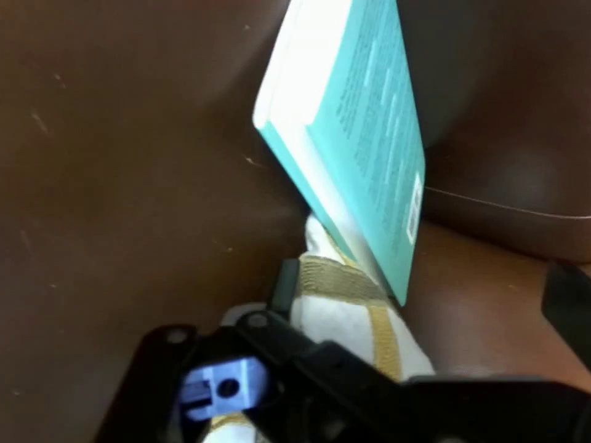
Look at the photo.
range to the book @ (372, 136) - 255 mm
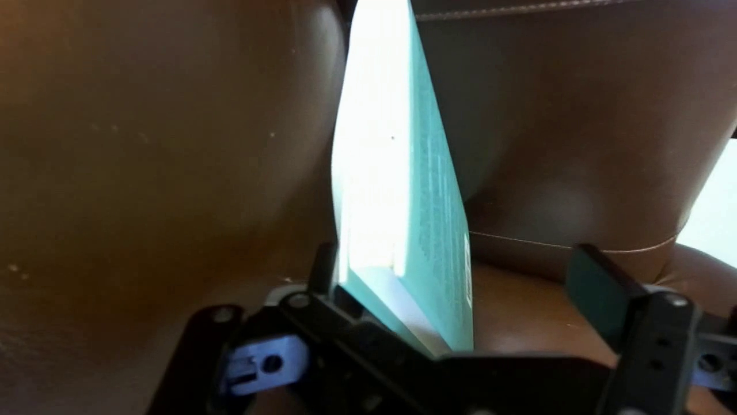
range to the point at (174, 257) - 122 mm
